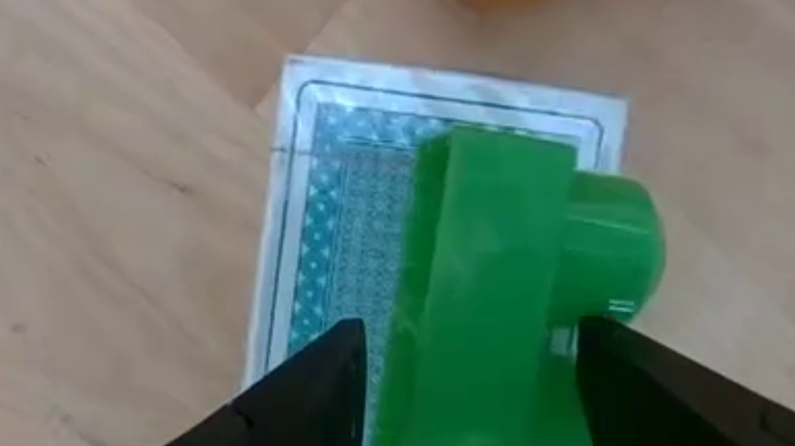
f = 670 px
The photo shows the white card pack at 331,182, relative to the green brick at 496,339, on the left.
Vertical direction of the green brick at 496,339 from the white card pack at 331,182 in the frame: down
